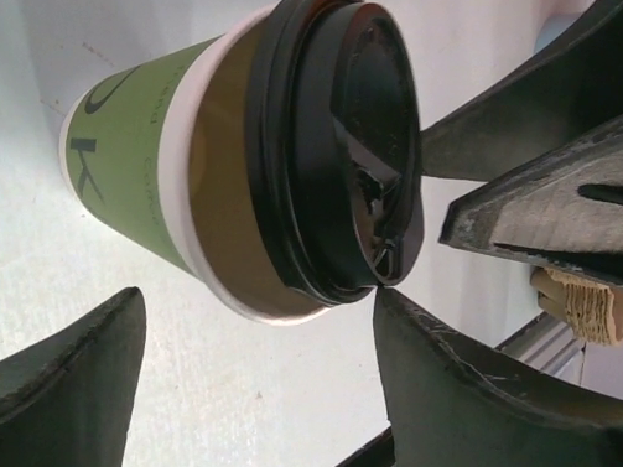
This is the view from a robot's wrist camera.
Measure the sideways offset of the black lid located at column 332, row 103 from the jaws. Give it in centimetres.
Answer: Right 1.5 cm.
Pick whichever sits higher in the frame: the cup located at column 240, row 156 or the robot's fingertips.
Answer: The cup located at column 240, row 156.
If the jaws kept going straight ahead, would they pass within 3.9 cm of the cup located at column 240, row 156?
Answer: No.
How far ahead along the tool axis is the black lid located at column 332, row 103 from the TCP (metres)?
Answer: 0.008 m.
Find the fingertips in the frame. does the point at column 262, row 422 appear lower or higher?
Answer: Lower.
